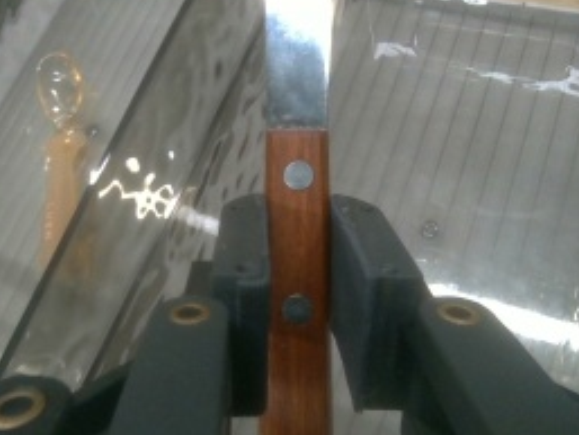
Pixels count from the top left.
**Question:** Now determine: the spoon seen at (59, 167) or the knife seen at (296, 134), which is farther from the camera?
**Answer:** I think the spoon.

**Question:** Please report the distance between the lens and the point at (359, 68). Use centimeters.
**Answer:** Maybe 24.7 centimeters.

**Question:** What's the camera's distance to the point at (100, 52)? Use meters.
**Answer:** Depth: 0.283 meters.

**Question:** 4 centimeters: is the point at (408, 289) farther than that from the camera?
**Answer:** yes

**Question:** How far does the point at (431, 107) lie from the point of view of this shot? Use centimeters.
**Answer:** 23.4 centimeters or so.

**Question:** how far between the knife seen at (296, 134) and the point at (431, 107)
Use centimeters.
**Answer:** Around 16.2 centimeters.

